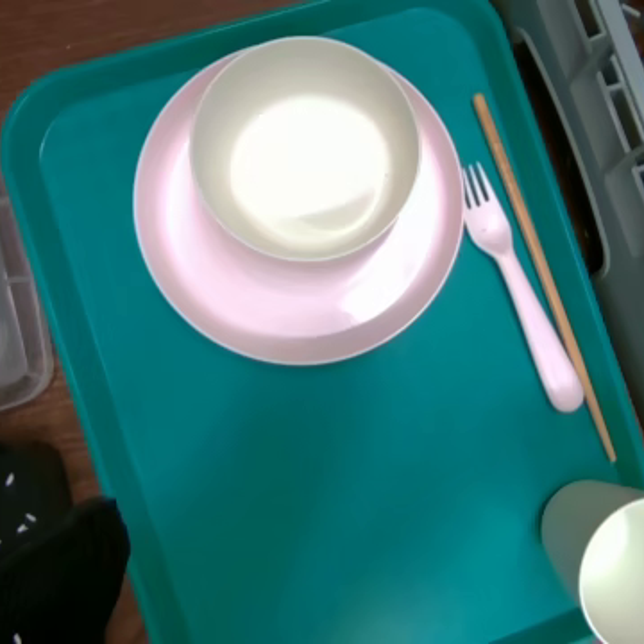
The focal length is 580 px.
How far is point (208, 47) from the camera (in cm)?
34.1
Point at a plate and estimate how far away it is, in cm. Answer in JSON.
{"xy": [288, 312], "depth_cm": 34.0}
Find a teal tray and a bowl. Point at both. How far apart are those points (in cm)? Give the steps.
Teal tray: at (333, 489), depth: about 34.3 cm
Bowl: at (305, 126), depth: about 34.4 cm
Difference in the image plane: about 21.5 cm
Depth difference = 34.4 - 34.3 = 0.1 cm
Straight-line distance = sqrt(difference in the image plane^2 + depth difference^2) = sqrt(21.5^2 + 0.1^2) = 21.5 cm
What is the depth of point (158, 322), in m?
0.34
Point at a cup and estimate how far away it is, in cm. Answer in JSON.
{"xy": [610, 526], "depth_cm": 27.2}
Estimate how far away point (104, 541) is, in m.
0.09
